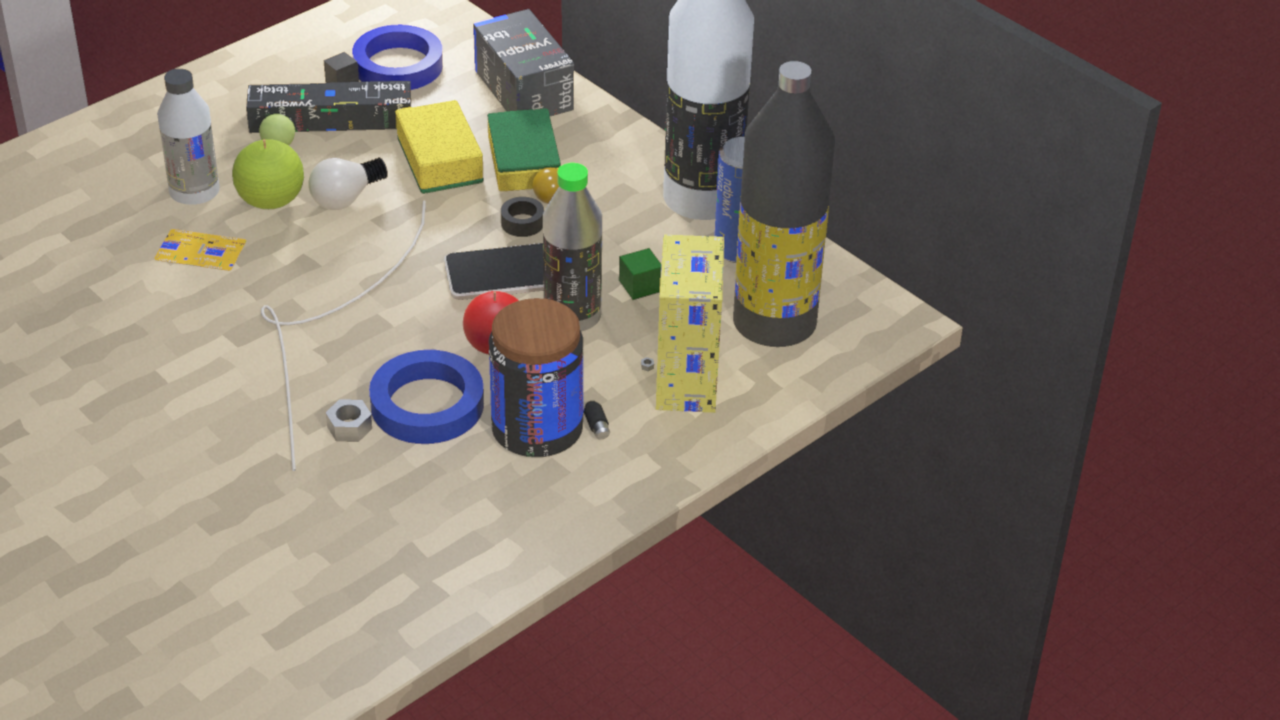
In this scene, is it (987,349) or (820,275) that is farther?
(987,349)

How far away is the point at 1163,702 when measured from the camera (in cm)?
311.7

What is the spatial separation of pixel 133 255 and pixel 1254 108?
256.3 cm

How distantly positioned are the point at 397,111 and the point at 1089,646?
135.8 cm

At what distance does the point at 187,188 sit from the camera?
2397 millimetres

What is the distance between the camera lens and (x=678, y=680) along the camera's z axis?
3128 mm

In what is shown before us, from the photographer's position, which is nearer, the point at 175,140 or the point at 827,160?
the point at 827,160

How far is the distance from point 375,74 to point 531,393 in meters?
0.657

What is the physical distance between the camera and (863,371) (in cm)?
223.2

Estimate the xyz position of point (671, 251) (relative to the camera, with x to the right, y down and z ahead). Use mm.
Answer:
(31, -105, 2134)

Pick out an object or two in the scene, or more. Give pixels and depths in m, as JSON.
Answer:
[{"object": "sponge", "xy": [439, 146], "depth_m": 2.434}]

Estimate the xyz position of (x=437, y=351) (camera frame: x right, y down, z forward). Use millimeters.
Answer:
(-203, -9, 2204)

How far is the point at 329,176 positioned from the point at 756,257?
0.495m

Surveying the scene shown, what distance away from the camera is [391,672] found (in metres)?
1.925

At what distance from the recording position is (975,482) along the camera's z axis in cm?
281.5

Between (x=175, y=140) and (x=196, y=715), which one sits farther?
(x=175, y=140)

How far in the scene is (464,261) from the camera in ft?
7.664

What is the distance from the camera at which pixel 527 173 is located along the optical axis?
2.428m
